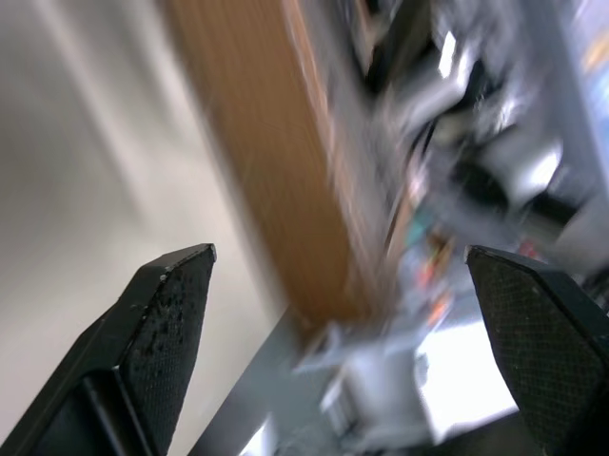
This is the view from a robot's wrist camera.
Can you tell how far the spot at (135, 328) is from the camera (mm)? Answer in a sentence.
Along the camera's viewing axis, the spot at (135, 328) is 61 millimeters out.
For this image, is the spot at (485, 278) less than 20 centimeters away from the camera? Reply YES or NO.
YES.
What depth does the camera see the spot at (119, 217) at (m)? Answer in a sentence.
In camera coordinates, the spot at (119, 217) has a depth of 0.15 meters.
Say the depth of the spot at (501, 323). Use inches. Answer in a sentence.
Along the camera's viewing axis, the spot at (501, 323) is 3 inches out.
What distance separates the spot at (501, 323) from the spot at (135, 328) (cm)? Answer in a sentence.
A string stretched from the spot at (501, 323) to the spot at (135, 328) would measure 7 centimeters.
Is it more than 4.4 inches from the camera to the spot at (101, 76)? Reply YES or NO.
YES.
